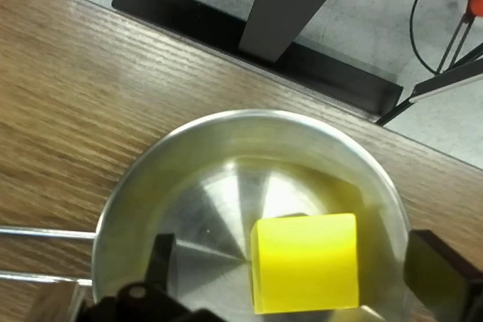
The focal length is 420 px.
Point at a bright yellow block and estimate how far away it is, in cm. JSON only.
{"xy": [303, 246], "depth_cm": 17.1}
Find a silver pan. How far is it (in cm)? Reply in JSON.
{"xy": [249, 165], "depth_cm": 18.8}
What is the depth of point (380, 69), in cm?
90.2
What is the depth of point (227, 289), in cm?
19.5
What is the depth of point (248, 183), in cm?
19.0
